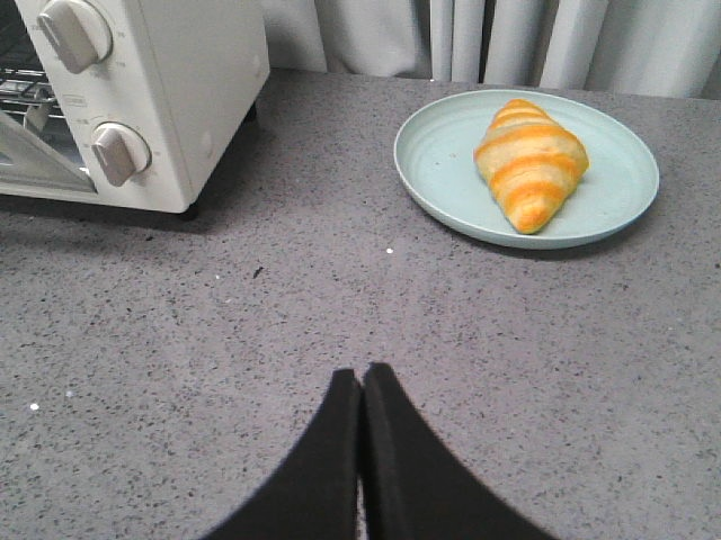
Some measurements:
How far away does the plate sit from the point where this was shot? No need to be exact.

around 49 cm

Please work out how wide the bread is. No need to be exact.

around 8 cm

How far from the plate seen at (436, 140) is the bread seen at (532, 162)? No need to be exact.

around 11 cm

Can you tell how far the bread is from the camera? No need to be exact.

around 41 cm

